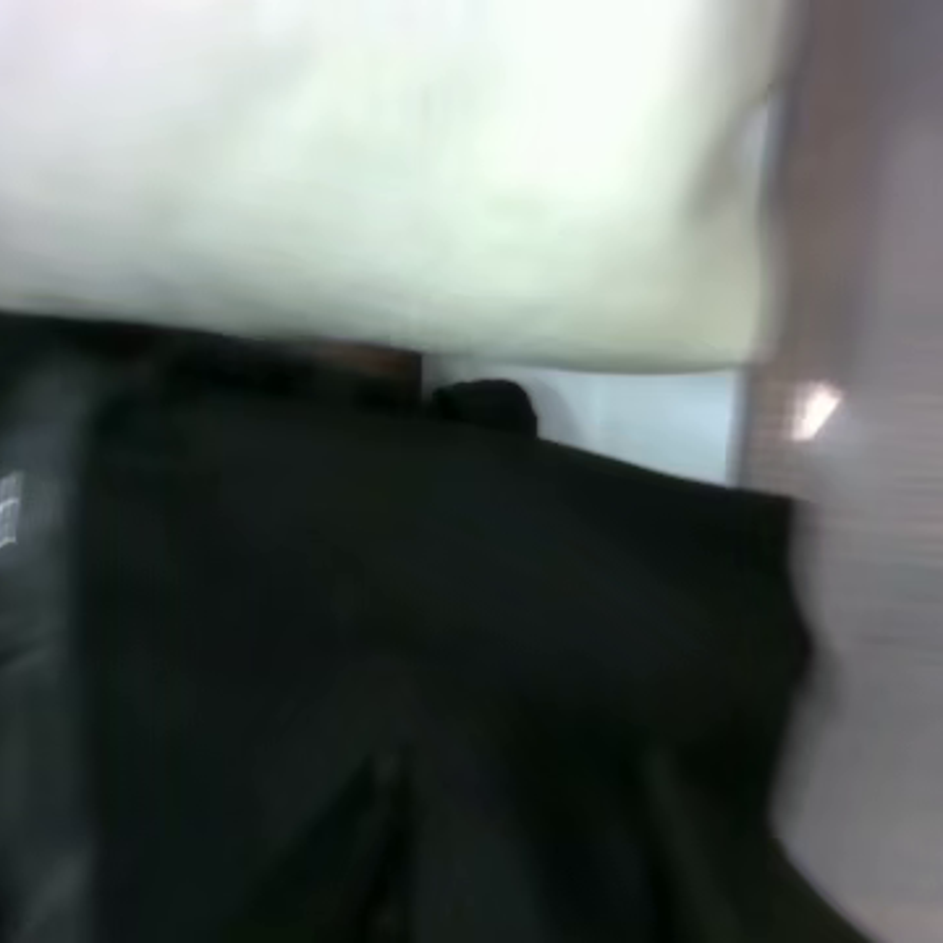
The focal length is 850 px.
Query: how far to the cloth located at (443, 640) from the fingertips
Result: Approx. 3.3 centimetres
